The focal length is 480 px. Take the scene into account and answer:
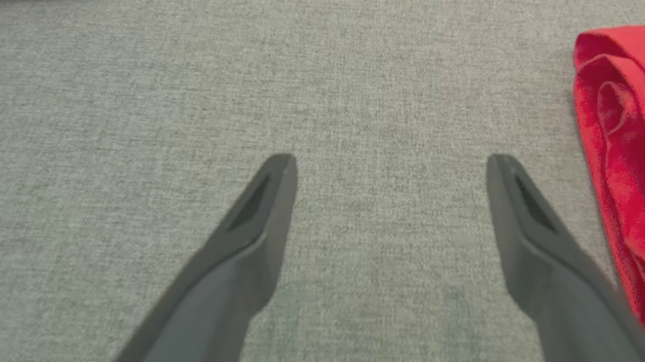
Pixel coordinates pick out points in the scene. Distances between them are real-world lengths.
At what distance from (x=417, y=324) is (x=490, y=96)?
0.285ft

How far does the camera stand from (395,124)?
0.162 m

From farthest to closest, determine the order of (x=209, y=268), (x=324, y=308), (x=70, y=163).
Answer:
(x=70, y=163)
(x=324, y=308)
(x=209, y=268)

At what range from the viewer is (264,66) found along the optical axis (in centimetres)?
17.9

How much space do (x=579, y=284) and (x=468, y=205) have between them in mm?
73

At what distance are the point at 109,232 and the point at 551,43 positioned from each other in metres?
0.174

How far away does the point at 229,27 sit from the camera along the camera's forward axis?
191 millimetres

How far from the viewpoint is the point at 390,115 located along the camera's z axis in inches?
6.47

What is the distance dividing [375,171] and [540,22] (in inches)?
4.19

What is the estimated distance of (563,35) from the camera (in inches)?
7.31

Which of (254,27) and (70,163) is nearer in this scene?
(70,163)

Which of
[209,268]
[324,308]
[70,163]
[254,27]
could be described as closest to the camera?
[209,268]

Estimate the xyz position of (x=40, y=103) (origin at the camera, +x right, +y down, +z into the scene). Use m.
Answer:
(-0.097, -0.027, 0.172)

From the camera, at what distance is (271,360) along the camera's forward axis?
0.416 ft

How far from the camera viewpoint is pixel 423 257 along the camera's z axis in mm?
138

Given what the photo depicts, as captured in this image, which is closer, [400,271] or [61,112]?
[400,271]

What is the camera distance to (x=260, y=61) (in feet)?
0.591

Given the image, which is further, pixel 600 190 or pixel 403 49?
pixel 403 49

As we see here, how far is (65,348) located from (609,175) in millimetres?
162

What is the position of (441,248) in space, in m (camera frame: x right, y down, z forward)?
(0.035, 0.020, 0.139)

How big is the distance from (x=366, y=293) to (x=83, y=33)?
150 millimetres

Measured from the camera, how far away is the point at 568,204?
14.4 centimetres

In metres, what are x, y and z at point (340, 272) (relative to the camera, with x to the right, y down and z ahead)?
(0.005, 0.026, 0.137)
